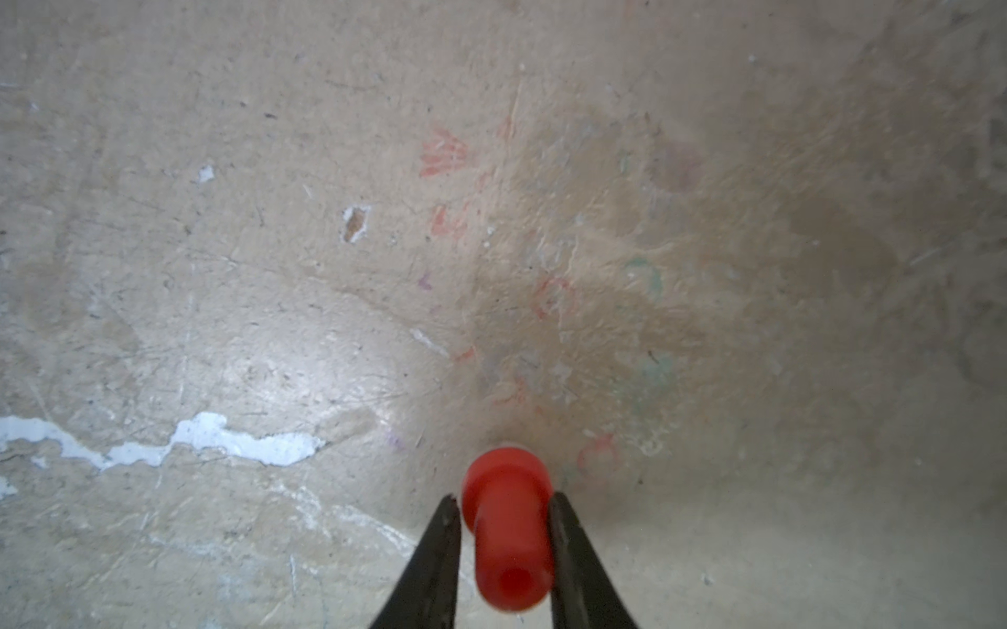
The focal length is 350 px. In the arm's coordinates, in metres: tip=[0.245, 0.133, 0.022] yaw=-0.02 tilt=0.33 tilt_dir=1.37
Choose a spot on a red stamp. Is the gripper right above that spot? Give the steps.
Red stamp: pixel (506, 522)
Going straight down, the gripper lands at: (503, 514)
Error right in the image ≈ 0.000 m
Error up in the image ≈ 0.007 m (as if seen from straight overhead; perspective puts the point's pixel below the landing spot)
Image right, in the arm's axes = (cos(yaw), sin(yaw)) = (cos(-0.02), sin(-0.02)) = (1.000, -0.020)
Image up, in the arm's axes = (-sin(yaw), cos(yaw)) = (0.020, 1.000)
Move = error right · image right + error up · image up = 0.000 · (1.000, -0.020) + 0.007 · (0.020, 1.000) = (0.000, 0.007) m
Target = tip + move = (0.245, 0.133) + (0.000, 0.007) = (0.245, 0.140) m
Distance to move = √(0.000² + 0.007²) = 0.007 m
Lined up (within 0.02 m)? 0.007 < 0.02, so yes
